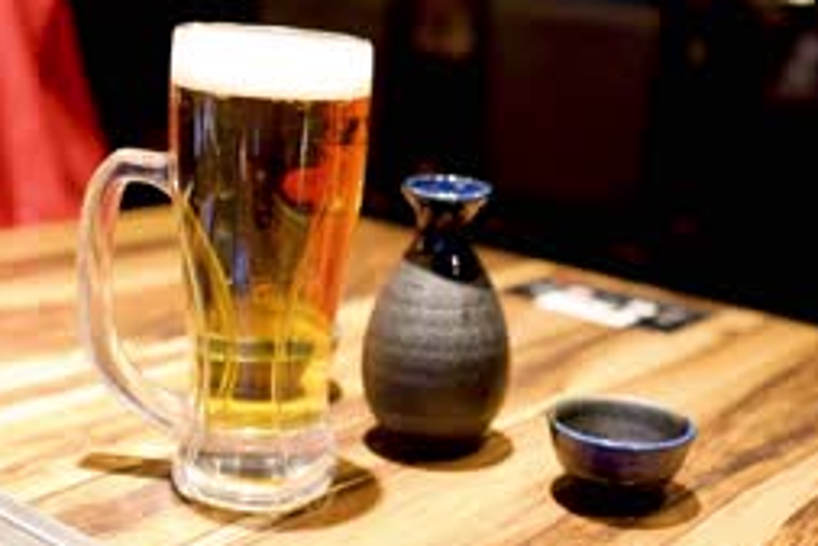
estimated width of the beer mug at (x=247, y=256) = 9.9 cm
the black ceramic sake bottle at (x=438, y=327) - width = 5.6 cm
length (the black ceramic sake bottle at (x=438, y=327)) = 11.0 cm
